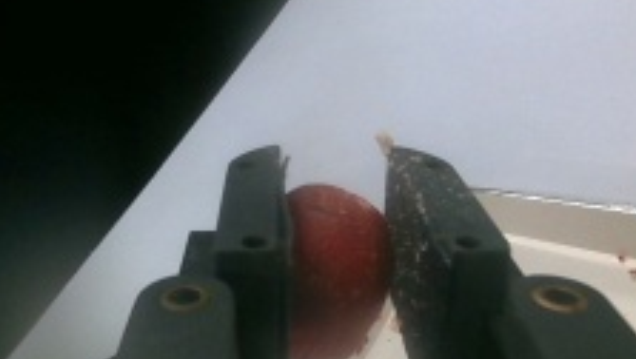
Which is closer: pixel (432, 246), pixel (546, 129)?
pixel (432, 246)
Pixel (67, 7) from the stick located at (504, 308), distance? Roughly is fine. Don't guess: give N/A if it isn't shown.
N/A
